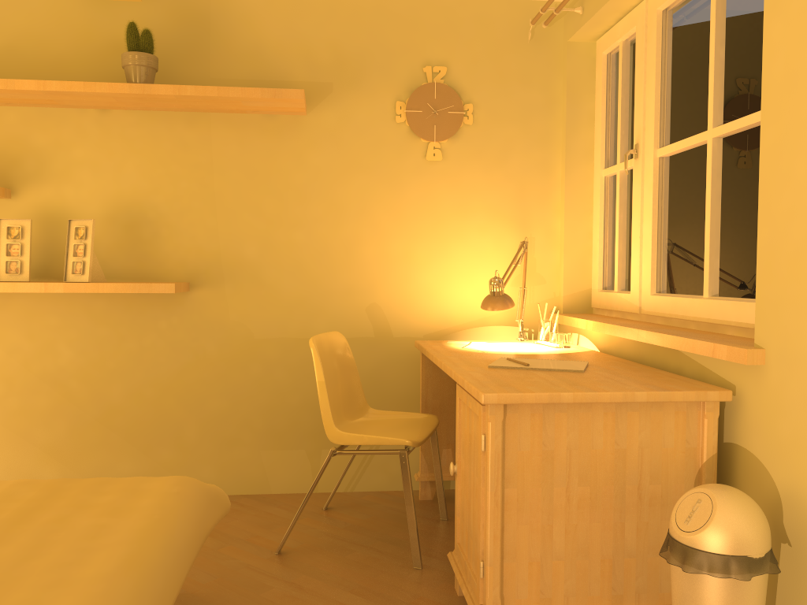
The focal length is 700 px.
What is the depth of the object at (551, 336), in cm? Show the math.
Edges: (533, 342), (576, 342)
Real size ~ 18.1 cm
Size in pixels = 576 - 533 = 43 px
Depth = focal length * real size / size in pixels = 700 * 18.1 / 43 = 294.7 cm
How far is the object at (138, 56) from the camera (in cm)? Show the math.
Edges: (133, 21), (133, 83)
Real size ~ 25.6 cm
Size in pixels = 83 - 21 = 62 px
Depth = focal length * real size / size in pixels = 700 * 25.6 / 62 = 289.0 cm
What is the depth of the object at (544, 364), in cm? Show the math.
Edges: (492, 362), (586, 366)
Real size ~ 31.1 cm
Size in pixels = sqrt((586 - 492)**2 + (366 - 362)**2) = 94 px
Depth = focal length * real size / size in pixels = 700 * 31.1 / 94 = 231.6 cm
